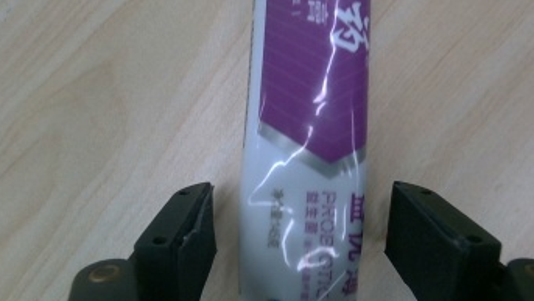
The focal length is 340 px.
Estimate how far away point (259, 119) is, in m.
0.095
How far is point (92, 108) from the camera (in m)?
0.119
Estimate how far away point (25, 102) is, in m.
0.119
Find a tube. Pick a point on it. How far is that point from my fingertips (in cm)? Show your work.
Where the fingertips would meet: at (298, 208), depth ≈ 11.4 cm
Tube: at (305, 192), depth ≈ 9.3 cm
Ahead = object depth − fingertip depth = 9.3 − 11.4 = -2.1 cm
Right of the fingertips ≈ 0.0 cm
Down from the fingertips ≈ -0.6 cm
Straight-line distance = √(ahead² + right² + down²) = √((-2.1)² + 0.0² + (-0.6)²) = 2.2 cm
